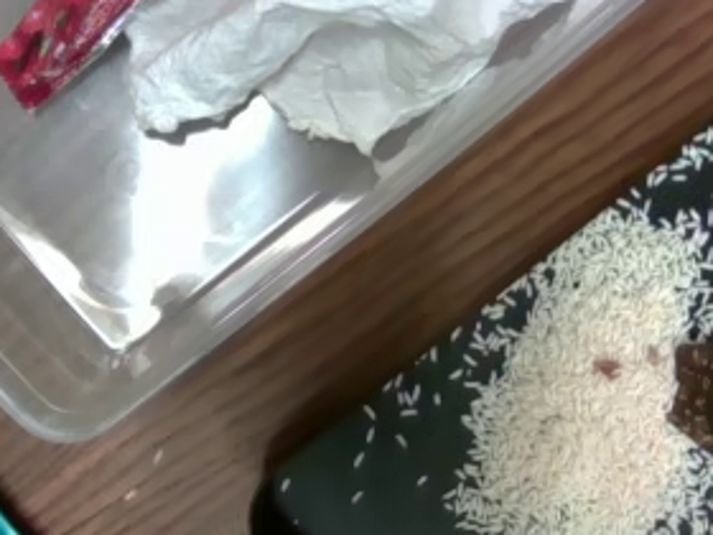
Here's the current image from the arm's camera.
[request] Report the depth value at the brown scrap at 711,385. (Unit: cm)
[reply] Approx. 35.5 cm
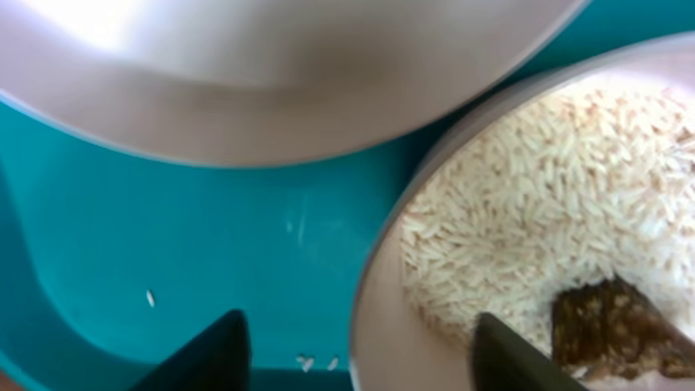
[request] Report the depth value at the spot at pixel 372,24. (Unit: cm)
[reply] Approx. 10.7 cm
